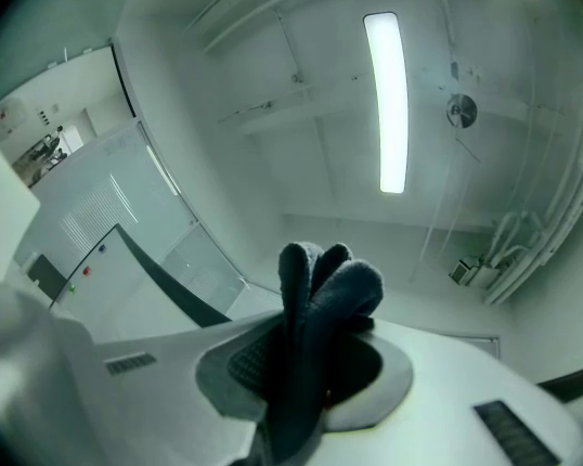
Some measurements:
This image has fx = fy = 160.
[request] Determine the distance from the surface at 442,293 to the cloth at 322,312. [metres]
[reply] 2.35 m
[request] what depth is the cloth at 322,312 at
[metres]
[reply] 0.08 m
[request] From the viewpoint of this shot, is the surface at 253,145 under 1.7 m away? Answer yes or no.
[reply] no
[request] Is it more than 3 m from the camera to the surface at 334,160? Answer yes or no.
[reply] no
[request] How far are the surface at 176,235 and the surface at 334,160 from each other in metres?
[reply] 2.02 m
[request] is the surface at 322,118 further away than 3 m from cam
Answer yes or no.
[reply] no
